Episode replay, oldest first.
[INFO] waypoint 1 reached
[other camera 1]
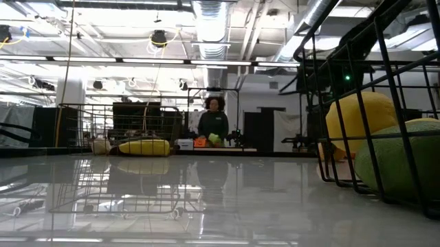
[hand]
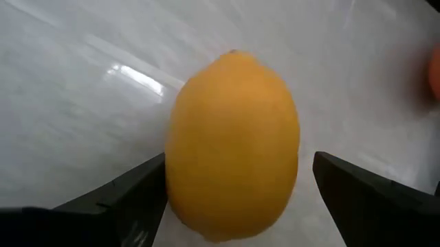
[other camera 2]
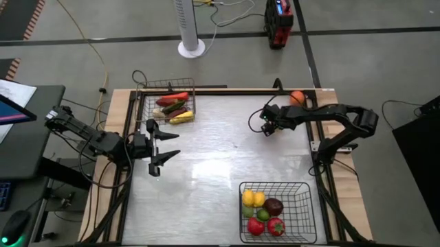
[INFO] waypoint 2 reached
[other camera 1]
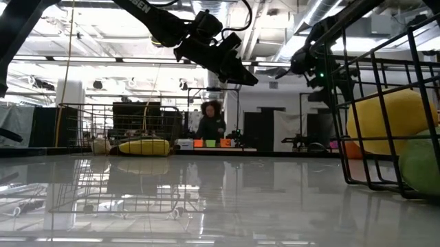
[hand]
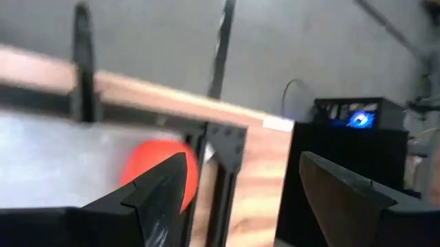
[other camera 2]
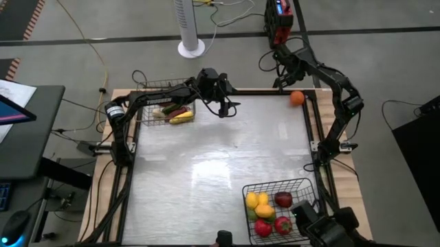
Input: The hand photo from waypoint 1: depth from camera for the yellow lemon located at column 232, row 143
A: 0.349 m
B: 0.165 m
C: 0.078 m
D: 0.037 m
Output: C
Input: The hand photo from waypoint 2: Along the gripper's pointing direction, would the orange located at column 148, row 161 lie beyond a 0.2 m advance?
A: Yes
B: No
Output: B
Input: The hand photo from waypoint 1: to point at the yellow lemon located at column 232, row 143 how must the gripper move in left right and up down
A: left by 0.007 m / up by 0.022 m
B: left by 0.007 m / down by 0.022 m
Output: A
